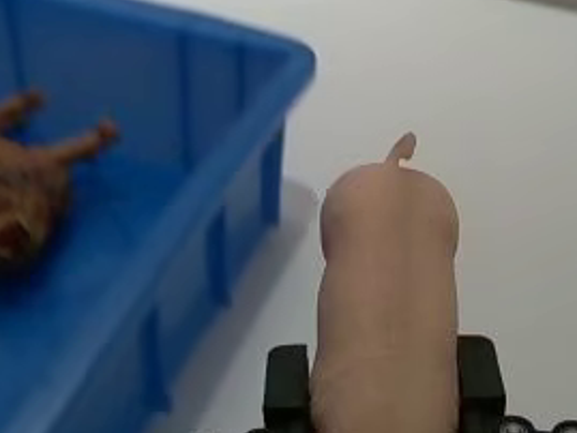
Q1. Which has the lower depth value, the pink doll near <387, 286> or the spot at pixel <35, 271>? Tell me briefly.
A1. The pink doll near <387, 286>, it seems.

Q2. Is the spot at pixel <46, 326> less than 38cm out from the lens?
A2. Yes.

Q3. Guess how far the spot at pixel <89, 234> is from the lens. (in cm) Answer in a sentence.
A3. The depth is 32.2cm.

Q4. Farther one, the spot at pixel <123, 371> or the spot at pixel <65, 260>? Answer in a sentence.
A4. That would be the spot at pixel <65, 260>.

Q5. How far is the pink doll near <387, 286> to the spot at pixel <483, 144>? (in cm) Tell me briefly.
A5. About 24.1cm apart.

